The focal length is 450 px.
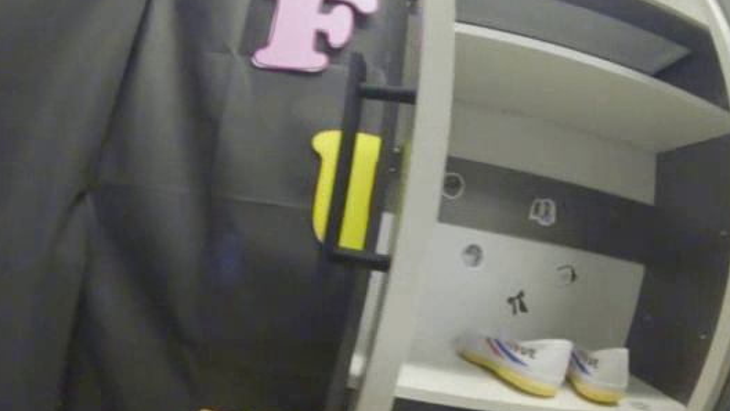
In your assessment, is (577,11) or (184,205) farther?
(184,205)

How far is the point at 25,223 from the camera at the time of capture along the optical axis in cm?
66.3

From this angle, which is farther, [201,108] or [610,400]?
[201,108]

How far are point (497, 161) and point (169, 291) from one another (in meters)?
0.757

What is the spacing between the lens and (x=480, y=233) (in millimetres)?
730

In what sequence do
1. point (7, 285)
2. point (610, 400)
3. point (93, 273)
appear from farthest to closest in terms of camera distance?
point (93, 273) → point (7, 285) → point (610, 400)

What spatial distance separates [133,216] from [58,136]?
27.3cm

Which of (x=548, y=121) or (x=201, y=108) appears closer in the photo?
(x=548, y=121)

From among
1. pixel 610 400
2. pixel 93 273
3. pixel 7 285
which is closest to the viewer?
pixel 610 400

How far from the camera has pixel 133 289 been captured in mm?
898

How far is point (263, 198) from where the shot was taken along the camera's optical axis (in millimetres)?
976

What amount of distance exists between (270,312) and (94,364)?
46.7cm

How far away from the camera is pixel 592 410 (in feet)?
1.489

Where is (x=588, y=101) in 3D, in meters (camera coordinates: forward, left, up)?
(0.598, -0.350, 0.187)

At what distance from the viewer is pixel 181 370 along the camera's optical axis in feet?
3.029

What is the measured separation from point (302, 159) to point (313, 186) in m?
0.074

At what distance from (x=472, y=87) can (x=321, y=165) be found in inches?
17.33

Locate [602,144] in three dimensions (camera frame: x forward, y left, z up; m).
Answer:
(0.737, -0.452, 0.142)

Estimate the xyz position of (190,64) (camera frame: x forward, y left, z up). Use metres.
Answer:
(1.017, 0.420, 0.426)

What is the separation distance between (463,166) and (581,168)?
0.228 meters

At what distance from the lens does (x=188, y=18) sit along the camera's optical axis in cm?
103.9

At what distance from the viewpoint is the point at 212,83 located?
1.011 metres

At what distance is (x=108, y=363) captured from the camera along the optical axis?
2.757ft
